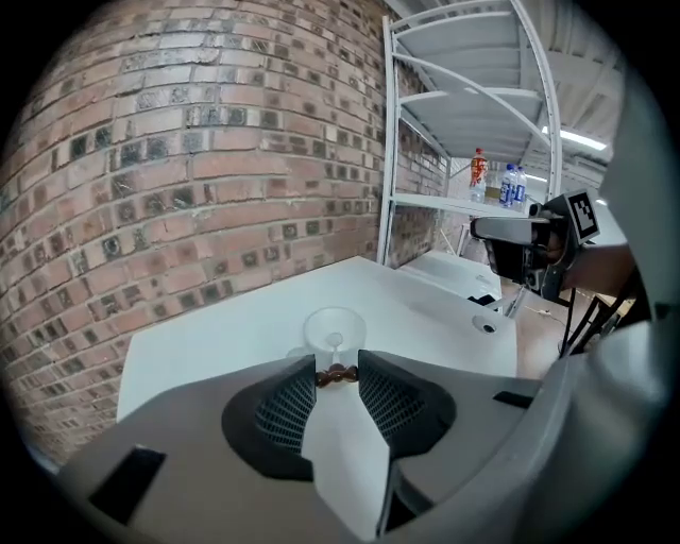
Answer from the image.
> If you measured from the camera, would pixel x=310, y=183 or pixel x=301, y=318 be closer?
It's pixel x=301, y=318.
> What's the difference between how far pixel x=390, y=222 is and how far pixel x=265, y=143 is from the camera? Roughly is fine.
36 cm farther.
> Pixel x=346, y=254 — depth? Roughly is fine.
Pixel x=346, y=254 sits about 65 cm away.
> distance from camera to pixel x=303, y=307? Roughly is fine.
The depth is 37 cm.
> Pixel x=219, y=155 is how far from the camera? Roughly is fine.
Somewhere near 26 cm.
